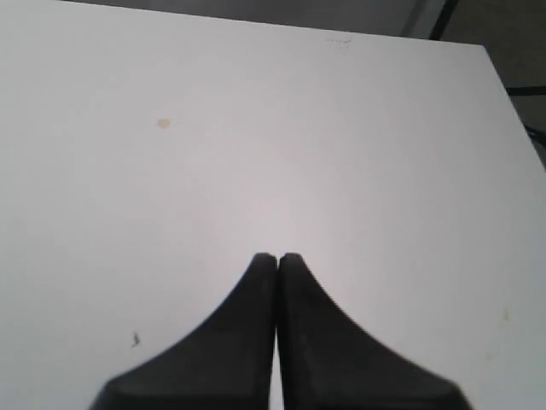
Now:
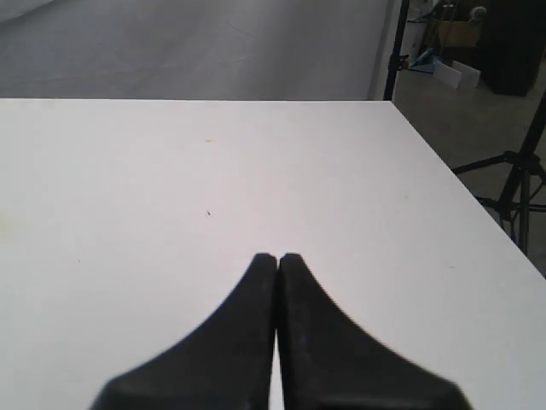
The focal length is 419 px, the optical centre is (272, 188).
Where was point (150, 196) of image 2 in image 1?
[44, 278]
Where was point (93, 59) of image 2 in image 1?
out of view
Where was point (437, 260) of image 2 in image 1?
out of view
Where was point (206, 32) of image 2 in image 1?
out of view
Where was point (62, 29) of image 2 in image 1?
out of view
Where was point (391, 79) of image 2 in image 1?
out of view
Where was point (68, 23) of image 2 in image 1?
out of view
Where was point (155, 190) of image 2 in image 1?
[57, 261]
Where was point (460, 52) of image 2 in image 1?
out of view
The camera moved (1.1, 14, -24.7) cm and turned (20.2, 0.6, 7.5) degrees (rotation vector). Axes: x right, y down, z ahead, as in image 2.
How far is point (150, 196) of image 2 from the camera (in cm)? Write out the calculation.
Same point in image 1: (44, 278)
Lens distortion: small
Corrected for the turn = (44, 278) rotated by (-20.2, -0.6, -7.5) degrees = (25, 491)
Parallax in y = 491 − 196 = 295 px
Pixels from centre = 491 − 188 = 303 px
Depth = (focal length × move down − pixels from centre × move ahead) ÷ parallax = (419 × 14 − 303 × (-24.7)) ÷ 295 = (5866 − (-7484.1)) ÷ 295 = 13350.1 ÷ 295 = 45.3 cm
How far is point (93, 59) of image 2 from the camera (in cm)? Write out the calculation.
Same point in image 1: out of view, so can't triangulate
Depth by eye ≈ 114.3 cm
